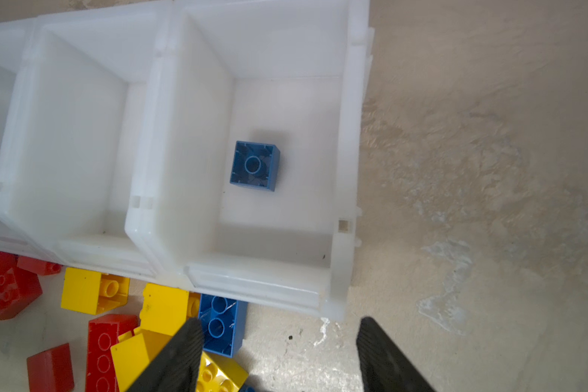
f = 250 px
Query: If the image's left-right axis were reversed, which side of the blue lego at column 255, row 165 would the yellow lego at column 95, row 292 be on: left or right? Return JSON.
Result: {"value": "right"}
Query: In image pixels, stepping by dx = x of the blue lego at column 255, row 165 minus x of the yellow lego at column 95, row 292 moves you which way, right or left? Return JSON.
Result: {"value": "right"}
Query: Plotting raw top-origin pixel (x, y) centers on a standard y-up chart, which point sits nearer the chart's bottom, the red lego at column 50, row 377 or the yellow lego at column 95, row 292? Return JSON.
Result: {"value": "the yellow lego"}
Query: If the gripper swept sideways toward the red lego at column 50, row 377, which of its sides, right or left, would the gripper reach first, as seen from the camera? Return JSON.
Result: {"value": "right"}
